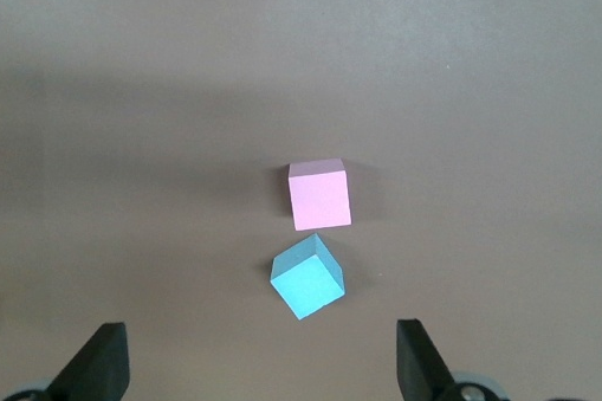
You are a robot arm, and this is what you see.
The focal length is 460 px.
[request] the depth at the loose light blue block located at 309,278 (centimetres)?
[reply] 50.3 cm
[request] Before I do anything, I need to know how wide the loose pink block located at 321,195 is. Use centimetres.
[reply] 6.1 cm
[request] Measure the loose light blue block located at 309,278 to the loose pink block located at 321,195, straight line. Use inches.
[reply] 3.9 in
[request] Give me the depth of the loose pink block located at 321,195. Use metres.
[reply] 0.475 m
